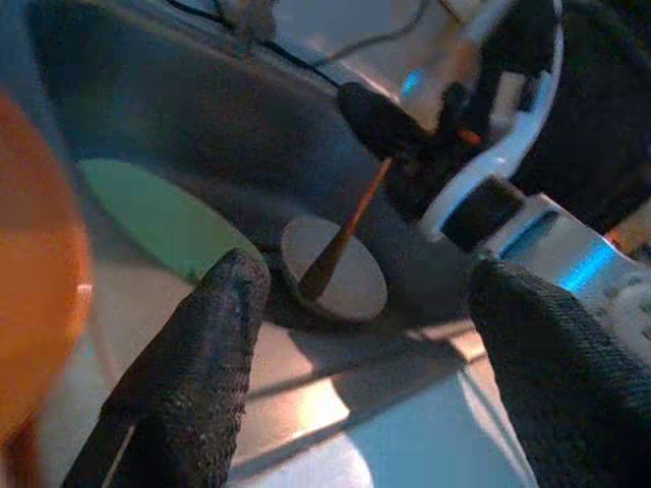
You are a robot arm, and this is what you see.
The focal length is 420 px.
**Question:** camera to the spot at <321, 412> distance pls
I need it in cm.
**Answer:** 15.7 cm.

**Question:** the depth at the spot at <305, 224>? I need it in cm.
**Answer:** Somewhere near 54.4 cm.

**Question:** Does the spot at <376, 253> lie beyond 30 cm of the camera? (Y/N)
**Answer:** Y.

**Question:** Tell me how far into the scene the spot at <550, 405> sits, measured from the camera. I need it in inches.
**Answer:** The depth is 2.7 in.

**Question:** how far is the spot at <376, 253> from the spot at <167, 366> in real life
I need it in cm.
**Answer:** About 54.5 cm.

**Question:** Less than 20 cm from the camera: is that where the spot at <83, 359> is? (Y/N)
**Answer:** Y.

